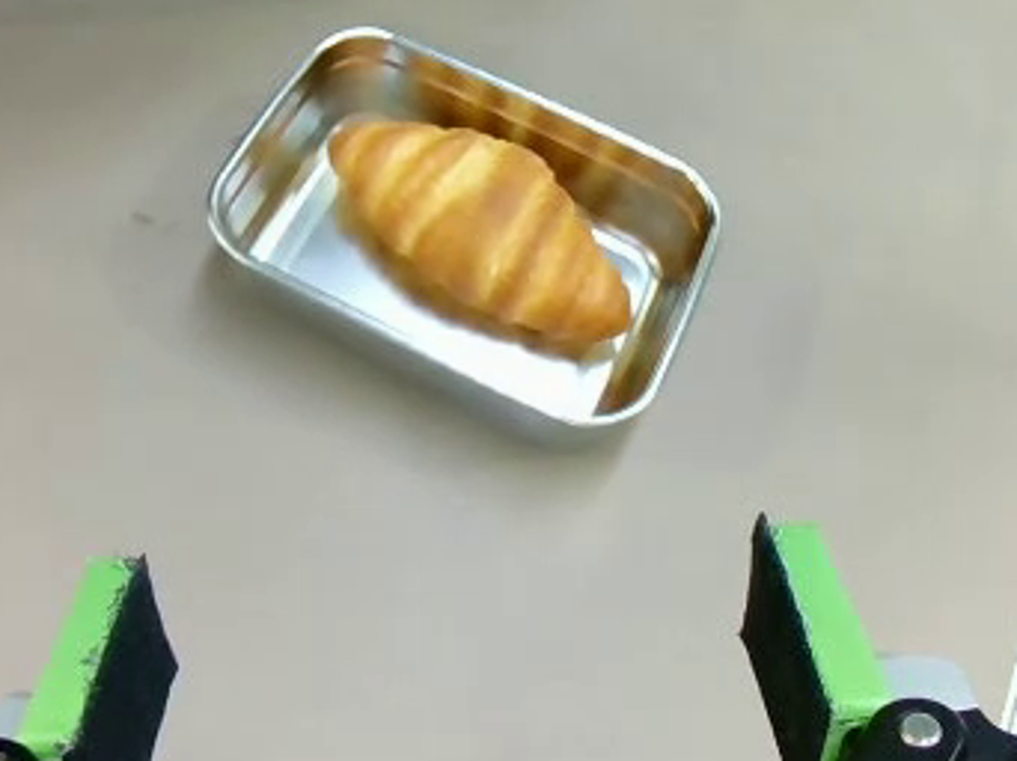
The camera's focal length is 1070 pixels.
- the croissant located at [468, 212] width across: 7 cm
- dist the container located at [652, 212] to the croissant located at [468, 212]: 9 cm
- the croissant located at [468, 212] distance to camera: 43 cm
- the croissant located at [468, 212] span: 13 cm
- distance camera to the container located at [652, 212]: 47 cm
